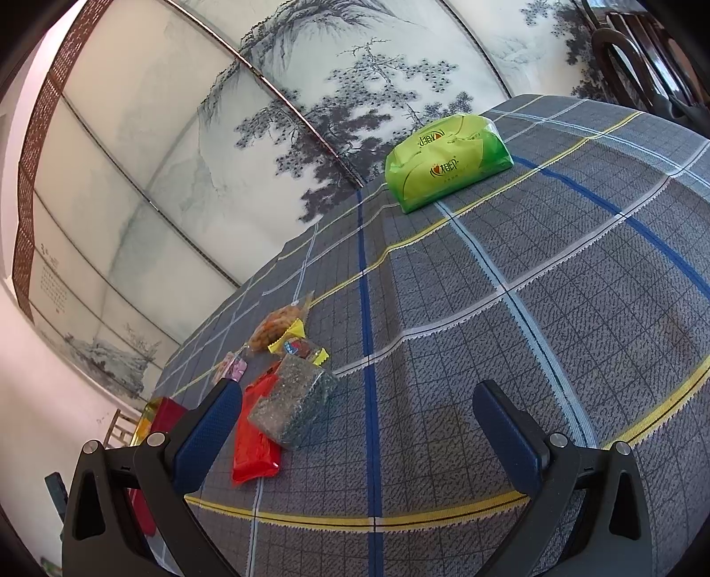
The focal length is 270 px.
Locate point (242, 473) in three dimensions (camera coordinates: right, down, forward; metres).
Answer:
(-0.090, 0.136, 0.170)

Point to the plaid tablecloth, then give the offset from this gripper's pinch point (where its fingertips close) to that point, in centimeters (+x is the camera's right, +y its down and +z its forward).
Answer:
(532,310), offset (9.5, -3.1, -0.3)

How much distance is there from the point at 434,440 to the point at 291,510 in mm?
105

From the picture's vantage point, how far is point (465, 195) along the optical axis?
0.243 metres

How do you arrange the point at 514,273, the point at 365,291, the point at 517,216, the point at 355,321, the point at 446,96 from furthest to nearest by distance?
the point at 446,96 → the point at 365,291 → the point at 355,321 → the point at 517,216 → the point at 514,273

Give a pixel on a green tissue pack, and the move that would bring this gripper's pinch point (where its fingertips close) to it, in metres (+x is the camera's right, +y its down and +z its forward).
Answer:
(443, 161), offset (0.086, -0.175, 0.108)

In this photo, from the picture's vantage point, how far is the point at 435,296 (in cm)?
18.4

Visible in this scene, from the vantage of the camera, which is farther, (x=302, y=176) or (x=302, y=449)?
(x=302, y=176)

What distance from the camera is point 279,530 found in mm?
126

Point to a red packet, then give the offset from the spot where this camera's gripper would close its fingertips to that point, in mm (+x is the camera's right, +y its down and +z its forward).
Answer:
[255, 439], offset (-81, 74, 57)

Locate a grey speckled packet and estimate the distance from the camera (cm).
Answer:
[291,406], 16.5 cm

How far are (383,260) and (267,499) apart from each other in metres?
0.228

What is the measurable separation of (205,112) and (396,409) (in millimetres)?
742

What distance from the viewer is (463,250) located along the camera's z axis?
19.2cm

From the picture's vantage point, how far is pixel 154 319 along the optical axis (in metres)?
0.923

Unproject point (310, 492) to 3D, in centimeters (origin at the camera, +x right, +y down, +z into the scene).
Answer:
(-2.9, 12.0, 13.8)

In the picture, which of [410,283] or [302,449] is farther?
[410,283]

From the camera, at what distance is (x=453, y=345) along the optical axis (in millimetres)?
149

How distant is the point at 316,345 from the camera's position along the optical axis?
0.783ft

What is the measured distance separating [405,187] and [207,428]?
0.271m

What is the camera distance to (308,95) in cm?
48.5
